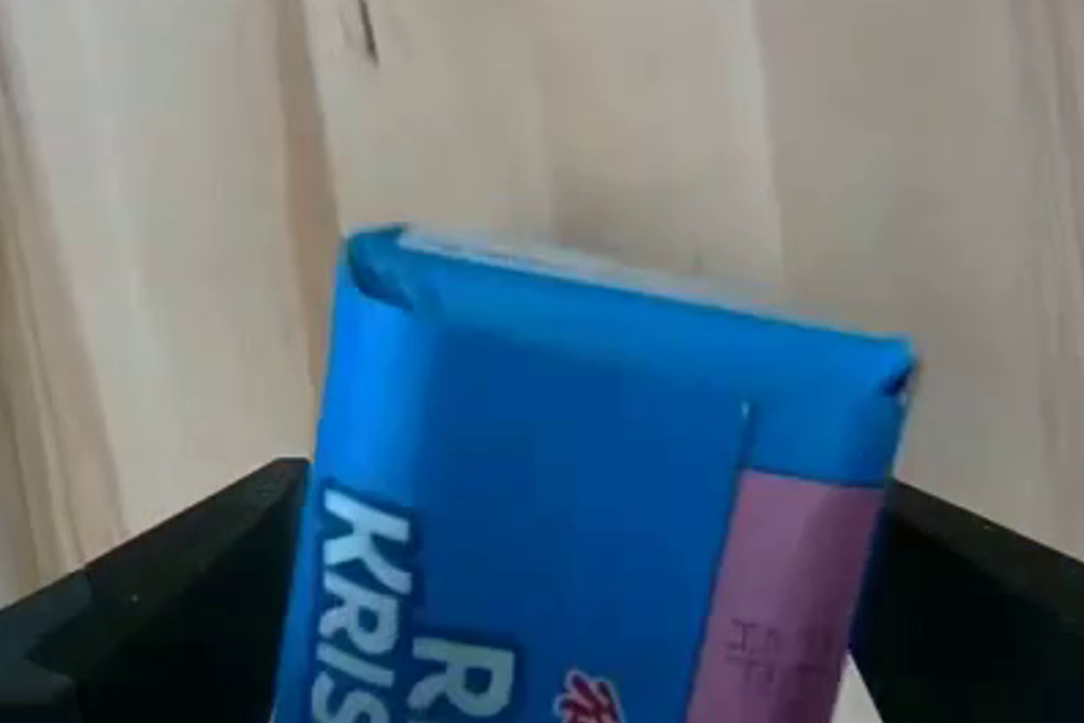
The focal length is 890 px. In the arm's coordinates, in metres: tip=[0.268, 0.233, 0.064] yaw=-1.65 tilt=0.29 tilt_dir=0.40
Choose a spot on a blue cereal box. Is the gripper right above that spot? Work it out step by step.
Blue cereal box: at (609, 442)
Going straight down, the gripper lands at: (577, 504)
Gap right in the picture ≈ 0.005 m
Gap up in the picture ≈ 0.017 m
Picture right, in the arm's axes = (cos(yaw), sin(yaw)) = (cos(-1.65), sin(-1.65)) = (-0.079, -0.997)
Picture up, in the arm's axes = (-sin(yaw), cos(yaw)) = (0.997, -0.079)
Move = gap right × picture right + gap up × picture up = 0.005 × (-0.079, -0.997) + 0.017 × (0.997, -0.079) = (0.017, -0.006) m
Target = tip + move = (0.268, 0.233) + (0.017, -0.006) = (0.285, 0.227) m
Length of the move = √(0.017² + (-0.006)²) = 0.018 m
Lined up (within 0.02 m)? 0.018 < 0.02, so yes
